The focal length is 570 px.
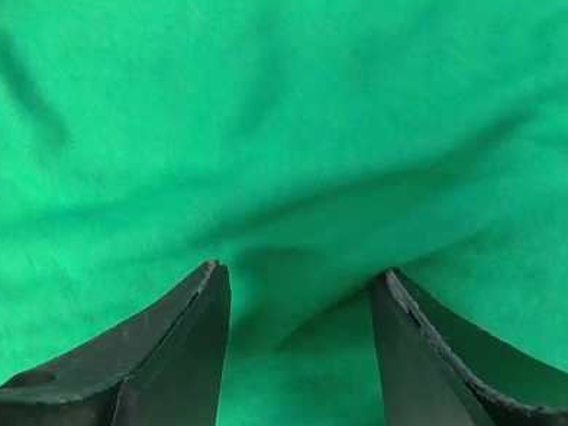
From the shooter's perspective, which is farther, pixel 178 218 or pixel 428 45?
pixel 178 218

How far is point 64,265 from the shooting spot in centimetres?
16.3

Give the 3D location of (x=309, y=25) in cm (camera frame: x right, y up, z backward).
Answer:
(0.6, 4.4, -13.3)

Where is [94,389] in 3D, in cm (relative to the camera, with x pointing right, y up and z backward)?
(-2.2, -2.1, -6.7)

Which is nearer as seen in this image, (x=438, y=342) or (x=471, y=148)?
(x=438, y=342)

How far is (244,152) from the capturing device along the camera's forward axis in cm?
14.5

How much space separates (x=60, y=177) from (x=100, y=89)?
27 millimetres

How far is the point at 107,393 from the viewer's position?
0.066m

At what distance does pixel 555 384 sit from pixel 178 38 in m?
0.113

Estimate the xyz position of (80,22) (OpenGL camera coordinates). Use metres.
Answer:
(-0.052, 0.049, -0.146)

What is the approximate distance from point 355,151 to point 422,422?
0.070 meters

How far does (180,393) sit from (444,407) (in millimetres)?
43

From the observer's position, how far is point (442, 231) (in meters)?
0.145

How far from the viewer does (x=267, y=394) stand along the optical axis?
166 millimetres

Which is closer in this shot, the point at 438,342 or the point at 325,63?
the point at 438,342

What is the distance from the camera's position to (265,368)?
164mm

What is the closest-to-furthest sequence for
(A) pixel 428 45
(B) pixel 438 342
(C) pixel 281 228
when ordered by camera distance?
(B) pixel 438 342, (A) pixel 428 45, (C) pixel 281 228

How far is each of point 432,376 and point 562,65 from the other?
8.4cm

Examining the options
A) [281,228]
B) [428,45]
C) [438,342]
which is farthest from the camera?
[281,228]

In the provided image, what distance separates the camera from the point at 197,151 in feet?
0.481

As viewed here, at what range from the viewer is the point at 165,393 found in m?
0.086

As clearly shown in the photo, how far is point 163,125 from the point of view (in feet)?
0.481
